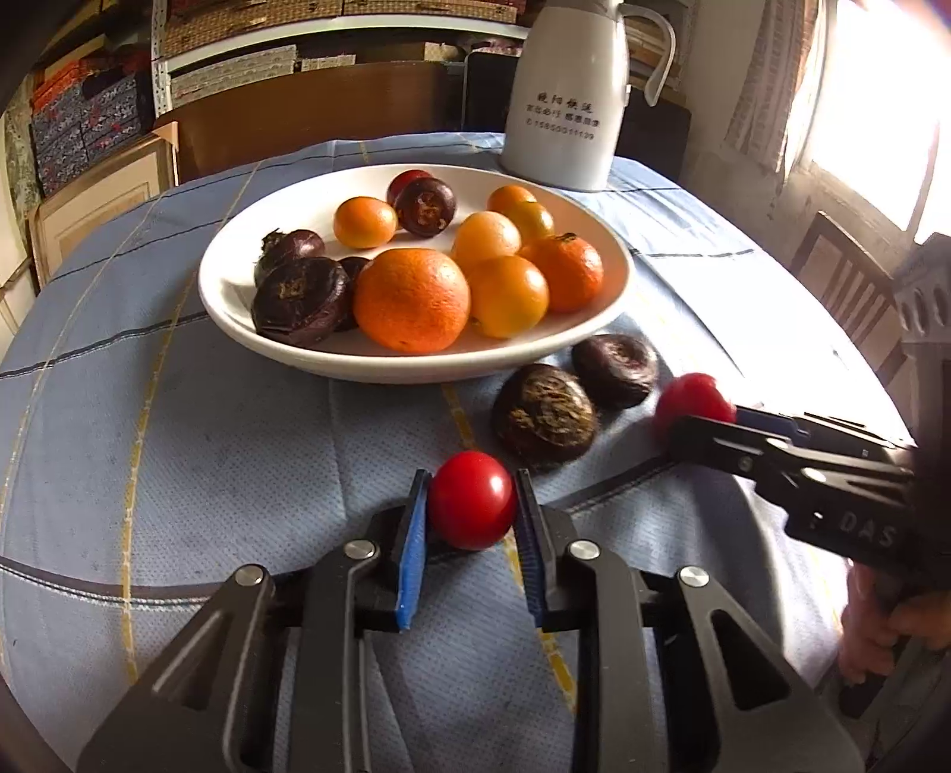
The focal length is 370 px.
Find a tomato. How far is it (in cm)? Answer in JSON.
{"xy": [470, 508], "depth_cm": 10.5}
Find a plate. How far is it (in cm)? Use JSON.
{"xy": [358, 366], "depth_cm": 11.5}
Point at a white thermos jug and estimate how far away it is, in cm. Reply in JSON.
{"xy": [569, 92], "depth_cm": 28.6}
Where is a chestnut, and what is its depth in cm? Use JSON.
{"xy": [424, 205], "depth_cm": 21.5}
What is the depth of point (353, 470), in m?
0.13
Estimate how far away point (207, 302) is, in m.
0.13
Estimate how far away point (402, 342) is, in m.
0.14
